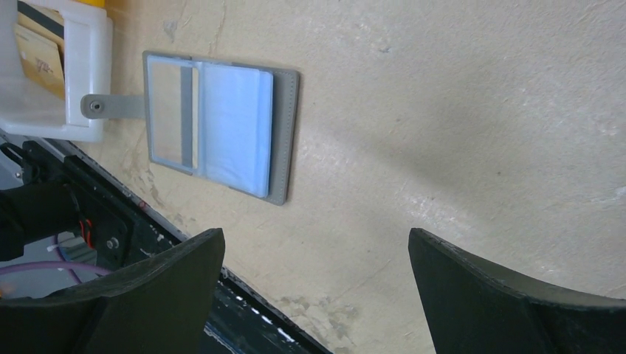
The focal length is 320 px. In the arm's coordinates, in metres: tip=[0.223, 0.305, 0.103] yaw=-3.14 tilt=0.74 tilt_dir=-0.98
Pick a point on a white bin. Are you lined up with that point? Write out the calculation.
White bin: pixel (35, 114)
Going straight down, the gripper lands at: (373, 193)
Error right in the image ≈ -0.311 m
Error up in the image ≈ 0.053 m
Image right, in the arm's axes = (cos(yaw), sin(yaw)) = (cos(-3.14), sin(-3.14)) = (-1.000, -0.002)
Image up, in the arm's axes = (-sin(yaw), cos(yaw)) = (0.002, -1.000)
Move = error right × image right + error up × image up = -0.311 × (-1.000, -0.002) + 0.053 × (0.002, -1.000) = (0.311, -0.052) m
Goal = tip + move = (0.223, 0.305) + (0.311, -0.052) = (0.534, 0.253) m
Distance to move = √(0.311² + (-0.052)²) = 0.315 m
Lined up (within 0.02 m)? 0.315 ≥ 0.02, so no
